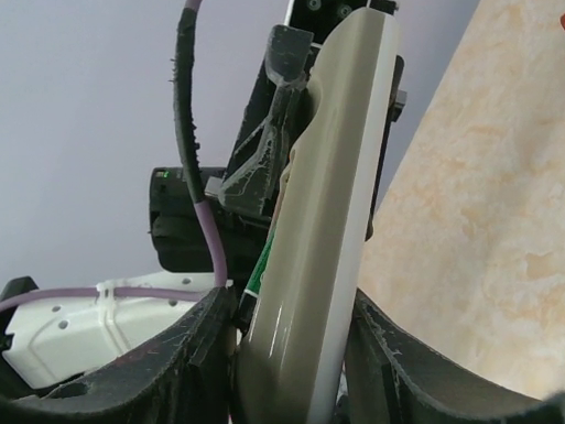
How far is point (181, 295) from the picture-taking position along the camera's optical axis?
34.7cm

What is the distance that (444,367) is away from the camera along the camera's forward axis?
82 mm

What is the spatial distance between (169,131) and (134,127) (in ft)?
0.16

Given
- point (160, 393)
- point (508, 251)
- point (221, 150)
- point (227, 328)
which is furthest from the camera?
point (221, 150)

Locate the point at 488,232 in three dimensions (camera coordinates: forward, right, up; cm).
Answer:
(52.6, 23.2, -2.4)

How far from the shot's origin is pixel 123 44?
66.7 cm

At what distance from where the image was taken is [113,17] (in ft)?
2.15

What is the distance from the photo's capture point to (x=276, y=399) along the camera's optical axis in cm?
10.2

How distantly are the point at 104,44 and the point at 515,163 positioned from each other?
55.1cm

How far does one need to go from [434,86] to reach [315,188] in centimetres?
76.0

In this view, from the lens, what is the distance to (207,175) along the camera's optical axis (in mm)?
304

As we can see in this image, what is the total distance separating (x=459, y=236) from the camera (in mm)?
567

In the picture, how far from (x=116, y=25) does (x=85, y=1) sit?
0.05m

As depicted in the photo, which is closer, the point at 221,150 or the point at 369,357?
the point at 369,357

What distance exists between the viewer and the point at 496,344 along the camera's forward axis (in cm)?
46.0

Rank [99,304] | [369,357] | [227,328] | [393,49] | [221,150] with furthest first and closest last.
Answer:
[221,150]
[99,304]
[393,49]
[227,328]
[369,357]

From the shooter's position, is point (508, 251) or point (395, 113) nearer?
point (395, 113)

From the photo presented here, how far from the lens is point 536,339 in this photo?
1.384 feet

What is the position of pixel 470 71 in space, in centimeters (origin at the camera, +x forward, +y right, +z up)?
(68.0, 27.2, 20.2)

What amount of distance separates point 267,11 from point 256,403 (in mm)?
691

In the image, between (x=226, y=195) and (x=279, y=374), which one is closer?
(x=279, y=374)

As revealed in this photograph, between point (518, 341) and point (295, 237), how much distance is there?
406mm

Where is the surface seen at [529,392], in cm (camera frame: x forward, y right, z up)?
(40.9, 22.1, -16.1)
